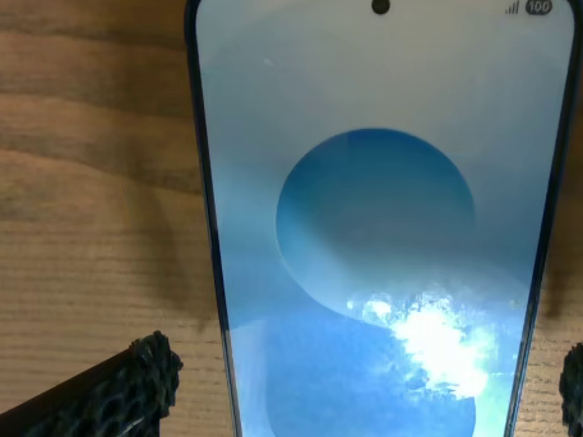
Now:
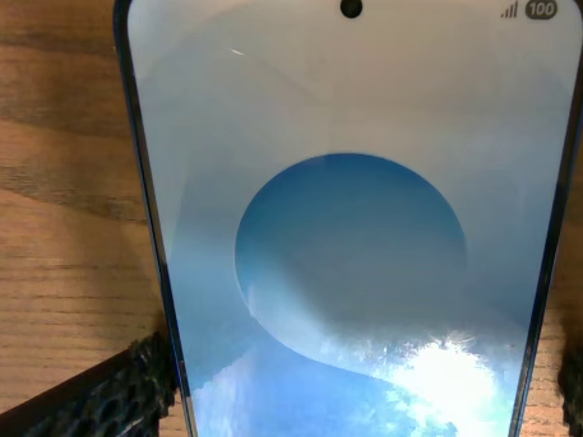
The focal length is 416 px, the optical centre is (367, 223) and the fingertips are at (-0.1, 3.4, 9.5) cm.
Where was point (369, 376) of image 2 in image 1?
[389, 329]
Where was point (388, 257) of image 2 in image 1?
[408, 220]
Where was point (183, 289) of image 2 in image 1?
[230, 253]
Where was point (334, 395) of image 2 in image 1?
[357, 348]
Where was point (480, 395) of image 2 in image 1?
[486, 349]
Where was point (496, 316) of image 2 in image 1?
[501, 275]
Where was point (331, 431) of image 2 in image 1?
[352, 382]
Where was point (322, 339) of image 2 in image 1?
[347, 294]
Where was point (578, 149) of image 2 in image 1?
[572, 128]
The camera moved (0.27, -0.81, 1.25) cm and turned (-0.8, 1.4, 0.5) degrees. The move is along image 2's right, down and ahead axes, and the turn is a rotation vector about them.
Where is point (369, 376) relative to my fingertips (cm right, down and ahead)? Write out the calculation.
Same point in image 1: (389, 329)
Lens distortion: small
Without the rotation = (389, 329) rotated by (0.8, -1.4, -0.5) degrees = (380, 323)
Parallax in y = 323 - 376 = -53 px
Pixels from centre = 323 - 223 = 100 px
Depth = (focal length · move down - pixels from centre · move ahead) / parallax = (416 · (-0.81) - 100 · 1.25) / (-53) = (-336.96 - 125) / (-53) = -461.96 / (-53) = 8.7 cm
Right of the camera = (x - centre x) · depth / focal length = (369 - 367) · 8.7 / 416 = 0.0 cm
Down from the camera = (y - centre y) · depth / focal length = (376 - 223) · 8.7 / 416 = 3.2 cm
Offset = (right, down, depth) - fingertips = (0.0, 3.2, 8.7) - (-0.1, 3.4, 9.5) = (0.1, -0.2, -0.8) cm
Is that point where the fingertips would close? yes
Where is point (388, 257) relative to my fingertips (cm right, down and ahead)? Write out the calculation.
Same point in image 1: (408, 220)
Lens distortion: small
Without the rotation = (408, 220) rotated by (0.8, -1.4, -0.5) degrees = (398, 214)
Parallax in y = 214 - 257 = -43 px
Pixels from centre = 214 - 223 = -9 px
Depth = (focal length · move down - pixels from centre · move ahead) / parallax = (416 · (-0.81) - (-9) · 1.25) / (-43) = (-336.96 - (-11.25)) / (-43) = -325.71 / (-43) = 7.6 cm
Right of the camera = (x - centre x) · depth / focal length = (388 - 367) · 7.6 / 416 = 0.4 cm
Down from the camera = (y - centre y) · depth / focal length = (257 - 223) · 7.6 / 416 = 0.6 cm
Offset = (right, down, depth) - fingertips = (0.4, 0.6, 7.6) - (-0.1, 3.4, 9.5) = (0.5, -2.8, -1.9) cm
Is that point where the fingertips would close? no
